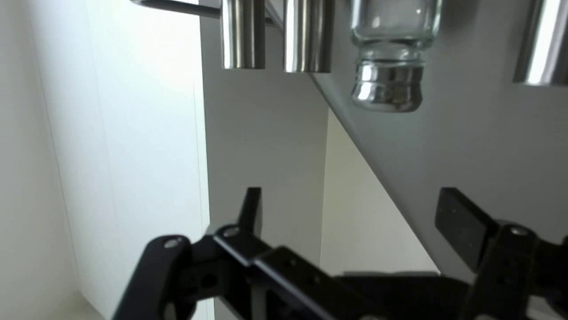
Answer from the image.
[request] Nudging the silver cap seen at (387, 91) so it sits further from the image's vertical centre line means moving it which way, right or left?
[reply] right
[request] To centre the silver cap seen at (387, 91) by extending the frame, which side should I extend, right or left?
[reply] right
